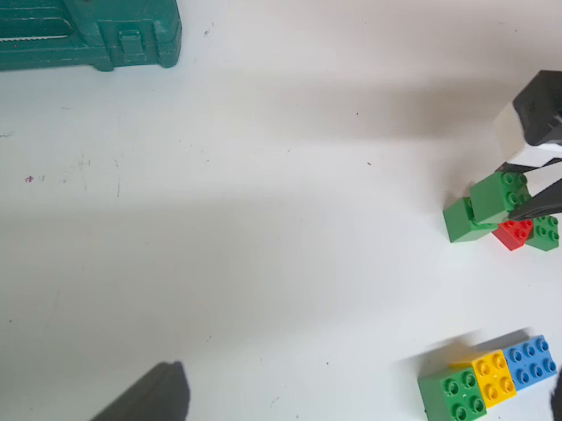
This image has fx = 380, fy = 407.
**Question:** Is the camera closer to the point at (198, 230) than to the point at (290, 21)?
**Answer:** yes

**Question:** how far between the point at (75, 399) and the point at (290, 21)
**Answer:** roughly 0.360 m

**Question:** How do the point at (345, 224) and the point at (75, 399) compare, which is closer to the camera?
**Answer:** the point at (75, 399)

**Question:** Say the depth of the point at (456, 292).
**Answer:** roughly 0.332 m

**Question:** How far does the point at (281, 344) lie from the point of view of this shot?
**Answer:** roughly 0.305 m

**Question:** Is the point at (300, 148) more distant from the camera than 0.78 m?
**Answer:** no

